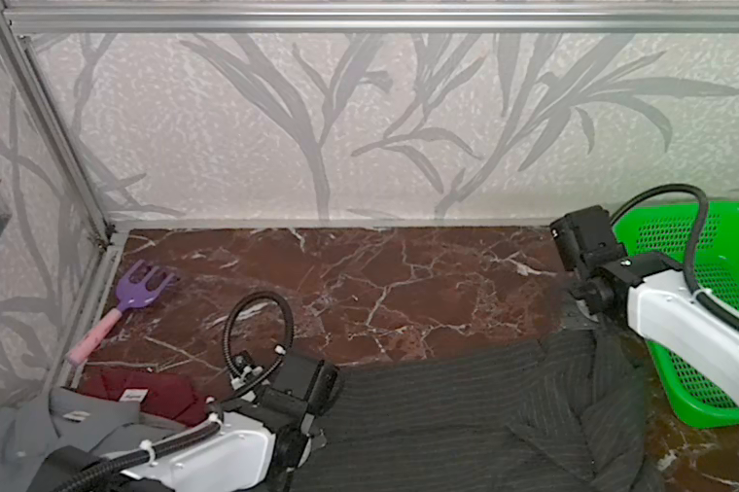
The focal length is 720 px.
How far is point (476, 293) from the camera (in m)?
1.156
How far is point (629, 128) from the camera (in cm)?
115.2
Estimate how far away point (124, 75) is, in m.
1.064
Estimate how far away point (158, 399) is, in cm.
100.3
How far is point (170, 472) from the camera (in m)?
0.526
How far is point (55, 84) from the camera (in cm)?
106.2
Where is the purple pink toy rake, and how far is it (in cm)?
(135, 292), 114.7 cm
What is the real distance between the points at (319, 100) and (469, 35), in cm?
24.9
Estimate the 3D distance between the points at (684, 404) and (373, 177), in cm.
61.5
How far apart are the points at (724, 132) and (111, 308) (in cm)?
101.7
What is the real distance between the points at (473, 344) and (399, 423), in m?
0.184
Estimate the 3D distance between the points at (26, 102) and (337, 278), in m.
0.527
